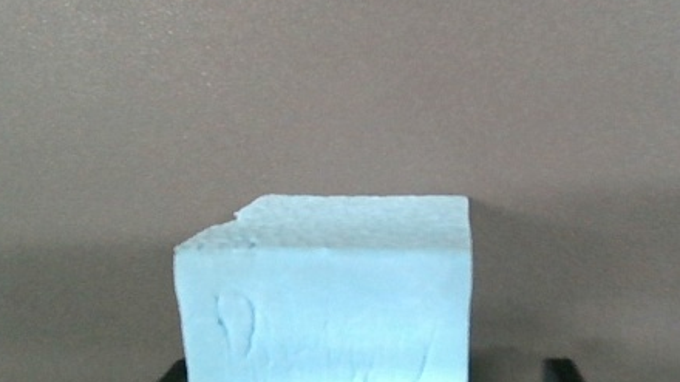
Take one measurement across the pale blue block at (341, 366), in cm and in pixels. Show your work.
Actual size ≈ 5.4 cm
Edge pixels: (189, 368), (468, 366)
Size in pixels = sqrt((468 - 189)^2 + (368 - 366)^2) = 279 px
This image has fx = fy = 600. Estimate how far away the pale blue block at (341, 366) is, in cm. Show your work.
Distance from the camera = focal length * actual size / size in pixels = 600 * 5.4 / 279 = 11.6 cm
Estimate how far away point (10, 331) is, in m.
0.182
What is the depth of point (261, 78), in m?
0.167
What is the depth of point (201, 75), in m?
0.167
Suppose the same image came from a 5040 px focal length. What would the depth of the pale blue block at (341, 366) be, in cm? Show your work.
Distance from the camera = focal length * actual size / size in pixels = 5040 * 5.4 / 279 = 97.5 cm
